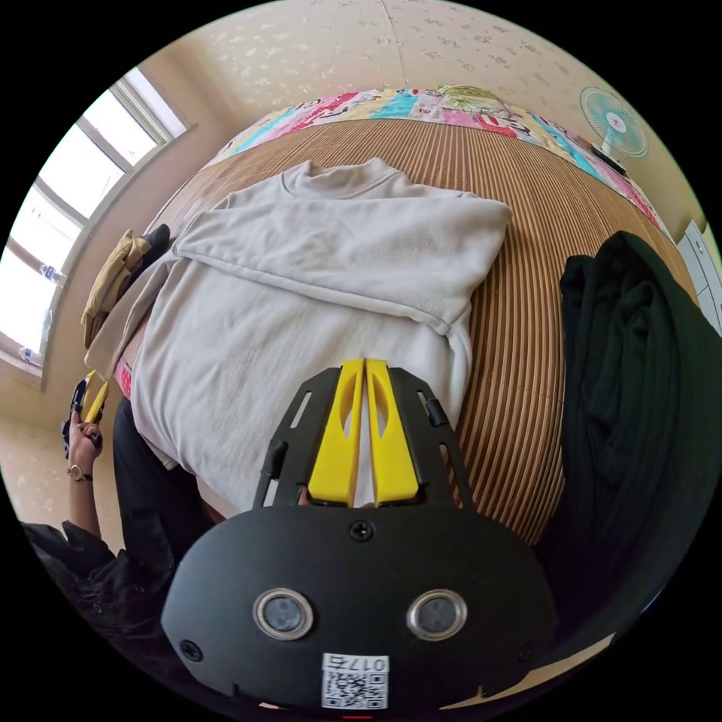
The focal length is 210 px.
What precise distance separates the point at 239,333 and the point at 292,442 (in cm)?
20.2

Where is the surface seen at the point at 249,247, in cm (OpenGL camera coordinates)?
(-16.3, 17.7, -25.8)

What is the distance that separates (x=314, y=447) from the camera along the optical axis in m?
0.072

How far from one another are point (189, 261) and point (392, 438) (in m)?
0.439

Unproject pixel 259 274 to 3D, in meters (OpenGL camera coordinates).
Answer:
(-0.128, 0.119, -0.237)

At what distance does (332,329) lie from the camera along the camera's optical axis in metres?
0.206

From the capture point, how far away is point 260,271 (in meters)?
0.238

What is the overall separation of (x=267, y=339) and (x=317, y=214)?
0.638 feet

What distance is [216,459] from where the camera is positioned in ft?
0.626

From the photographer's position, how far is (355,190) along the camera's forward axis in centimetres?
25.7

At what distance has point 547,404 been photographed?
0.155m

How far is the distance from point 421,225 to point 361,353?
16.2 centimetres

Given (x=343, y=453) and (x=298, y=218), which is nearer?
(x=343, y=453)

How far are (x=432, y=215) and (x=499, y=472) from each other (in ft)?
0.901

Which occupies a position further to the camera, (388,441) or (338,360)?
(338,360)

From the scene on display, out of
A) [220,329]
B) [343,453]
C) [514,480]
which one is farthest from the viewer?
[220,329]

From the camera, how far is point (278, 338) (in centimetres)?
21.3

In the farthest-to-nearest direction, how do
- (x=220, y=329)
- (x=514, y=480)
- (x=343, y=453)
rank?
(x=220, y=329)
(x=514, y=480)
(x=343, y=453)

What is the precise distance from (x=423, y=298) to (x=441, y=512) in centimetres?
17.2

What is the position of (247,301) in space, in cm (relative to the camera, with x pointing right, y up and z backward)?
(-13.9, 8.2, -23.3)

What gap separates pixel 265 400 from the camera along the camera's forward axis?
19.8cm

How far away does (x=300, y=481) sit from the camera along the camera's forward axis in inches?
2.40
